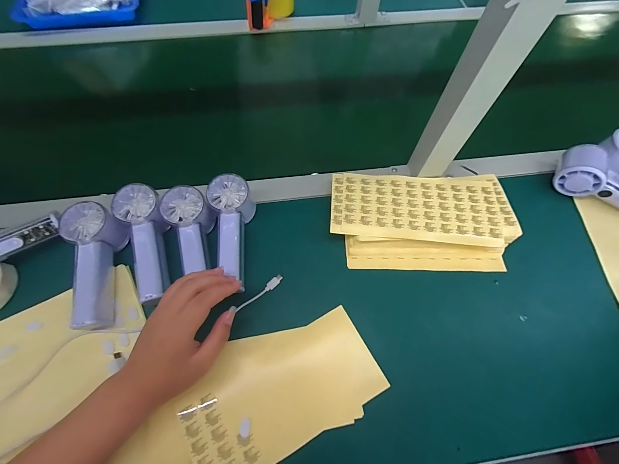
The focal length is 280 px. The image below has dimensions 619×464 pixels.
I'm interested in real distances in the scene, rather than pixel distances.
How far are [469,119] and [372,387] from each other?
33.1 cm

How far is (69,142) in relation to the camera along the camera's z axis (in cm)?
103.4

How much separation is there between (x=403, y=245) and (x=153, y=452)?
0.37 metres

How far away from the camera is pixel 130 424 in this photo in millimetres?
263

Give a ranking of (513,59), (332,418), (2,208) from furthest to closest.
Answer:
1. (2,208)
2. (332,418)
3. (513,59)

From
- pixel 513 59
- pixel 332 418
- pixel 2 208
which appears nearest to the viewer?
pixel 513 59

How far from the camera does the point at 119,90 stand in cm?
112.0

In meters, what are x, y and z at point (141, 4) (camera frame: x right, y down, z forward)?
(-0.400, -0.544, 0.669)

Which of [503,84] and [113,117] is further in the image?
[113,117]

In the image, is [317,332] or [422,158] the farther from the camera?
[422,158]

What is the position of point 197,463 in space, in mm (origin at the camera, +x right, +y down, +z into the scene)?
(-114, 237, 287)

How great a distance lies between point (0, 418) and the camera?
0.30 metres

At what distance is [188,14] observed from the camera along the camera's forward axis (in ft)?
2.63

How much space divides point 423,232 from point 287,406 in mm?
273

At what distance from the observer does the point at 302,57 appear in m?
0.65

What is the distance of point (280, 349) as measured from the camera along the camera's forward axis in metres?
0.34

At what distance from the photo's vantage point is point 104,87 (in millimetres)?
1052

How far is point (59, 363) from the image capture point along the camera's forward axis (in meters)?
0.33

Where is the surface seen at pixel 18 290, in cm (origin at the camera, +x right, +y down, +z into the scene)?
(-37.7, 7.5, 36.4)

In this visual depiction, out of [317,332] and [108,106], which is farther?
[108,106]

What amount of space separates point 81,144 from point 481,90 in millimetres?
1314

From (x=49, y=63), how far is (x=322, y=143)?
93.2 centimetres

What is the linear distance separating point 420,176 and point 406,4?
0.56 metres
